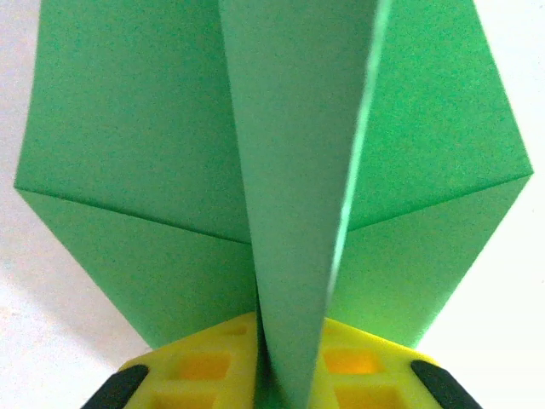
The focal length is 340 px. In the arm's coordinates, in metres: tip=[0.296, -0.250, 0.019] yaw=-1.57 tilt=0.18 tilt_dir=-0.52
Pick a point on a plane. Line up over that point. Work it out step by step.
Plane: at (289, 214)
Spot straight below the gripper: (278, 328)
Offset right in the image ≈ -0.001 m
Offset up in the image ≈ 0.045 m
Image right, in the arm's axes = (cos(yaw), sin(yaw)) = (cos(-1.57), sin(-1.57)) = (0.001, -1.000)
Image up, in the arm's axes = (-sin(yaw), cos(yaw)) = (1.000, 0.001)
Move = offset right × image right + offset up × image up = -0.001 × (0.001, -1.000) + 0.045 × (1.000, 0.001) = (0.045, 0.001) m
Goal = tip + move = (0.296, -0.250) + (0.045, 0.001) = (0.341, -0.249) m
Length of the move = √(0.045² + 0.001²) = 0.045 m
Lined up before moving (within 0.02 m)? 0.045 ≥ 0.02, so no
